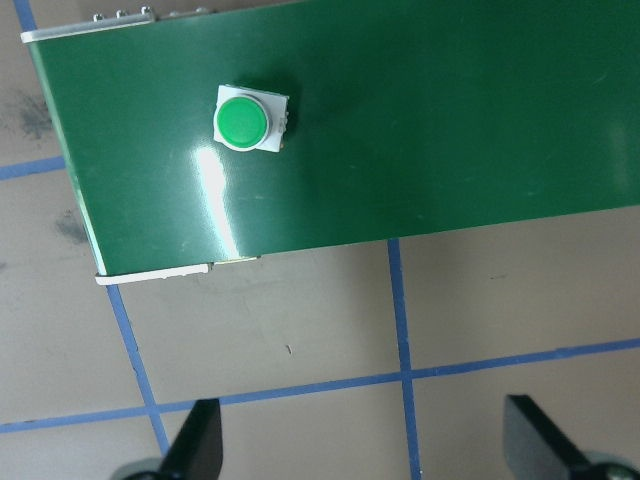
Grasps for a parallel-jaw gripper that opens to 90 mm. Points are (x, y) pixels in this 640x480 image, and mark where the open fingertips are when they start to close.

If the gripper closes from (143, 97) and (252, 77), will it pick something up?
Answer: No

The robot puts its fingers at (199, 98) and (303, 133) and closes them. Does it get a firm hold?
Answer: Yes

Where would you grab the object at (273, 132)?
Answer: [[200, 110], [305, 125]]

